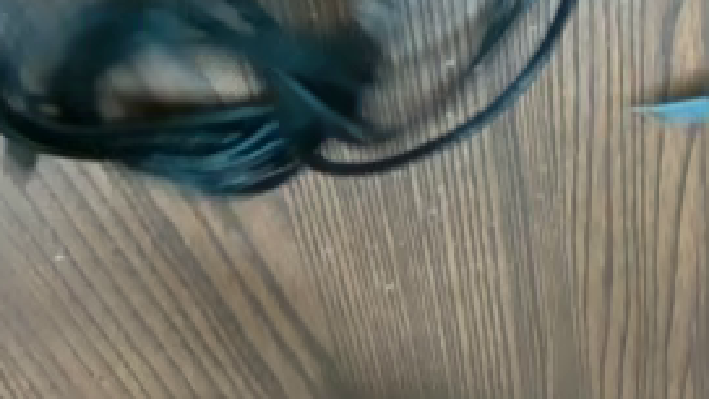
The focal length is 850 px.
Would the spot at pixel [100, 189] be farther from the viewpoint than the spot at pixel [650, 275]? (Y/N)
N

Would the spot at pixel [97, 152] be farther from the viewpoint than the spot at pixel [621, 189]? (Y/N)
N

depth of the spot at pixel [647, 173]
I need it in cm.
33.6 cm, roughly.

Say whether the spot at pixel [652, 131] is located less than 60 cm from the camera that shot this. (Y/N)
Y

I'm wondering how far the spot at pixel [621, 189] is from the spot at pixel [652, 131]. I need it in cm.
Around 2.7 cm.

